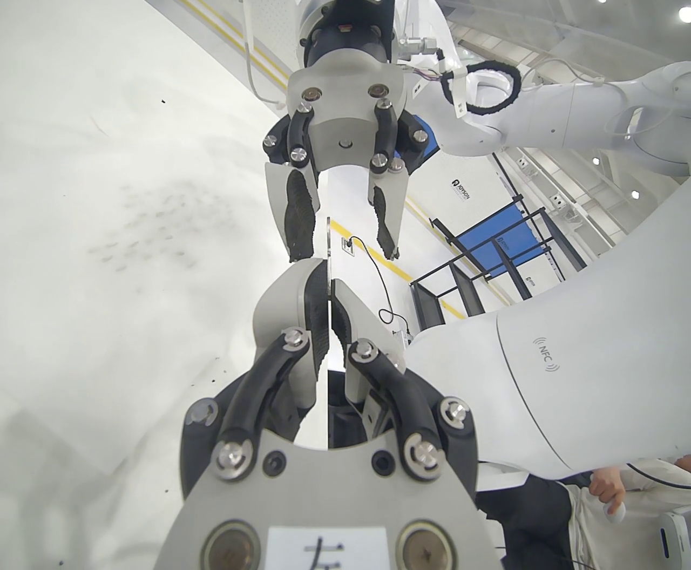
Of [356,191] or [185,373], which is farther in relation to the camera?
[356,191]

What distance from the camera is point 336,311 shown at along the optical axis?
10.5 centimetres

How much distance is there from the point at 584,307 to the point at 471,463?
0.310m

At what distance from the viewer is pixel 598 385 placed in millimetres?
232

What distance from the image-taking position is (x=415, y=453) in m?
0.060

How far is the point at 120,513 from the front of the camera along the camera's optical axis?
0.131 metres

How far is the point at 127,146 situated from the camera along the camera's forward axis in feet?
0.779

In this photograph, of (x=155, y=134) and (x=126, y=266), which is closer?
(x=126, y=266)

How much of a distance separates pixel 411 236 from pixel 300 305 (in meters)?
3.188

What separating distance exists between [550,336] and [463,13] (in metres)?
6.776

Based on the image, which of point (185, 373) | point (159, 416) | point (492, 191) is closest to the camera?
point (159, 416)

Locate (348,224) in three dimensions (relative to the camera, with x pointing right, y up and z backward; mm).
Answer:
(100, 482, -2061)

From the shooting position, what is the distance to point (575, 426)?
244 millimetres

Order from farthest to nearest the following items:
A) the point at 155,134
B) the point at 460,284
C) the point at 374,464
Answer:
the point at 460,284 → the point at 155,134 → the point at 374,464

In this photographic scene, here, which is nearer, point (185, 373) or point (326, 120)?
point (326, 120)

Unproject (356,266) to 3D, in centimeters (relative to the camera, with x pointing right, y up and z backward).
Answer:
(14.7, 13.1, -184.3)

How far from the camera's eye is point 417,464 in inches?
2.32

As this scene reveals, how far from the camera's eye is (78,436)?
133mm

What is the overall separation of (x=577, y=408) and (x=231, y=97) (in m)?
0.637

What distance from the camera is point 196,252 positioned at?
0.785 feet

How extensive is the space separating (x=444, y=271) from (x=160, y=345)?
313.5 cm

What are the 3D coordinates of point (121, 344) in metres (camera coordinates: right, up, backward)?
(-0.145, -0.040, -0.168)

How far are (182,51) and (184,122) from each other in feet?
0.620
